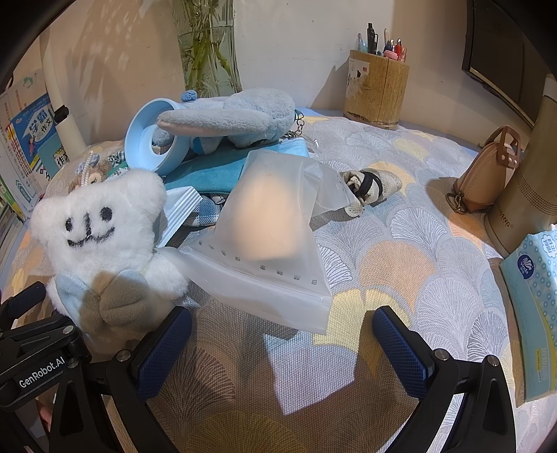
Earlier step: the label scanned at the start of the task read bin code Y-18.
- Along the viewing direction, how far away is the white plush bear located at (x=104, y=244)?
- Close to 65 millimeters.
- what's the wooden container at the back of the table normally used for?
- holding pens and pencils
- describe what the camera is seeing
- A robot gripper is over a table with a scallop-patterned cloth, facing a pile of soft toys, fabric and a translucent bag, with a wooden pen pot and a small brown bag further back.
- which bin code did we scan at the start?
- The bin code scanned was Y-18.
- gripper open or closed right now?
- It's open, with a wide gap between the fingers.
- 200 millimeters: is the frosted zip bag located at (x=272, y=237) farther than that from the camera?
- Nope
